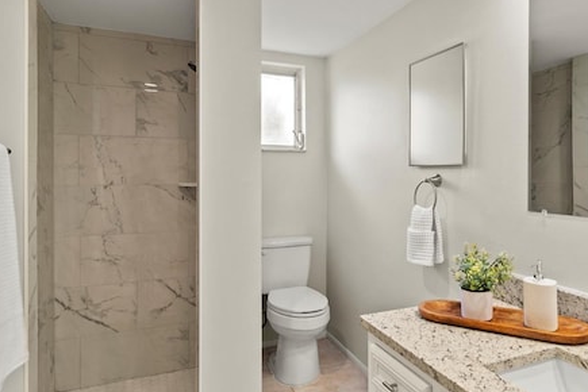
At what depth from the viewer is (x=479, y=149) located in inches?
65.0

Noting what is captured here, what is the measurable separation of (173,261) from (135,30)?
1.56 m

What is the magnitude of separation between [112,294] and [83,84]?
4.45 ft

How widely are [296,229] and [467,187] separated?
5.76 ft

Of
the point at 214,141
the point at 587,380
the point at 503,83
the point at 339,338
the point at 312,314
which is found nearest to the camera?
the point at 587,380

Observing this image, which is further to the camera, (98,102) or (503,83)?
(98,102)

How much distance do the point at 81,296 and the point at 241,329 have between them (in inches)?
48.7

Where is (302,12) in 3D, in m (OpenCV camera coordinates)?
(0.05, -1.08, 2.35)

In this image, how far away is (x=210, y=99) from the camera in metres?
2.03

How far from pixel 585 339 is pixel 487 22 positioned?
1206 millimetres

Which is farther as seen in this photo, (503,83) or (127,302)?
(127,302)

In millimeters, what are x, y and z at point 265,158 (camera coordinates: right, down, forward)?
(-206, -295, 3217)

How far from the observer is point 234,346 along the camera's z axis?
2.17m

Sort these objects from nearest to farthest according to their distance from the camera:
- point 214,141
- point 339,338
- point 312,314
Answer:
point 214,141 < point 312,314 < point 339,338

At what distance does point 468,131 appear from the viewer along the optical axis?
1703 millimetres

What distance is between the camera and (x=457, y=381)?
3.32 feet

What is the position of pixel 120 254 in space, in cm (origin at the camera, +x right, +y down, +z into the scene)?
(-111, 37, 286)

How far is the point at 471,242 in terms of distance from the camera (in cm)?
172

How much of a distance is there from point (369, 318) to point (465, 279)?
1.18 feet

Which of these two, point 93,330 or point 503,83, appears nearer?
point 503,83

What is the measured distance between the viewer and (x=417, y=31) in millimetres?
2059

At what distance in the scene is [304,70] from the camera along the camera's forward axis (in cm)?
325

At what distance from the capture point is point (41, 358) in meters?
2.44
